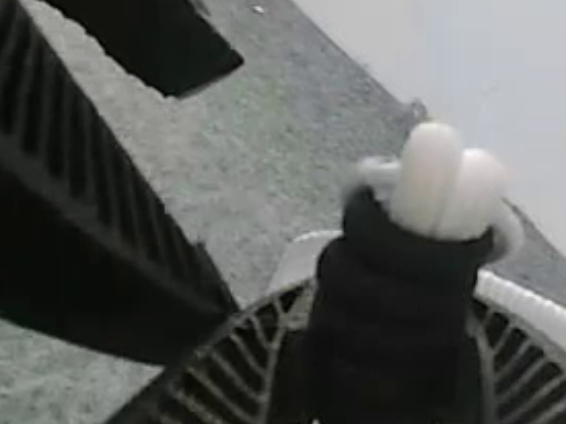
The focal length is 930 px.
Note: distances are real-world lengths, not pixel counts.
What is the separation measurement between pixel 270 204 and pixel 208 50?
0.291 m

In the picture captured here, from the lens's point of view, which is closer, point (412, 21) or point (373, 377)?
point (373, 377)

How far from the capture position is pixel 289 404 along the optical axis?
11.6 cm

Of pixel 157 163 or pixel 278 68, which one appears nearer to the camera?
pixel 157 163

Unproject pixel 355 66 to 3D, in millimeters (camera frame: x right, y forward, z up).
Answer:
(45, 597, 94)

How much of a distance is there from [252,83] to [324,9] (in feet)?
0.473

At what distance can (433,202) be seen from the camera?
0.376ft

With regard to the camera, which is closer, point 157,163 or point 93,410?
point 93,410

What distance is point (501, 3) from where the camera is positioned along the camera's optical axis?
537mm

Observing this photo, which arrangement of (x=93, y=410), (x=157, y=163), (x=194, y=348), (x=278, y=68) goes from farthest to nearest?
(x=278, y=68)
(x=157, y=163)
(x=93, y=410)
(x=194, y=348)

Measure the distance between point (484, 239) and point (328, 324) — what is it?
23 millimetres

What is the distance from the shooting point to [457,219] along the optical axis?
115 millimetres

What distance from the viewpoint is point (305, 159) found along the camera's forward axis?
0.483 m

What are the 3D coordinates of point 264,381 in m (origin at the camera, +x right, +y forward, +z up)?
(-0.002, 0.110, -0.019)

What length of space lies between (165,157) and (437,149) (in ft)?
1.090

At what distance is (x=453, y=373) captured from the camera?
4.75 inches

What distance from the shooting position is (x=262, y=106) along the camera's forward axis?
51.1 centimetres

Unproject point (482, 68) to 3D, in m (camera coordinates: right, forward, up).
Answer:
(0.120, 0.551, 0.086)

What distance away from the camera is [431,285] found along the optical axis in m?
0.115

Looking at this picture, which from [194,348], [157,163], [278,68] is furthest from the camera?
[278,68]

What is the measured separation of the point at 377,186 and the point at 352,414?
1.16 inches

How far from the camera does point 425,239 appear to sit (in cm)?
11.5
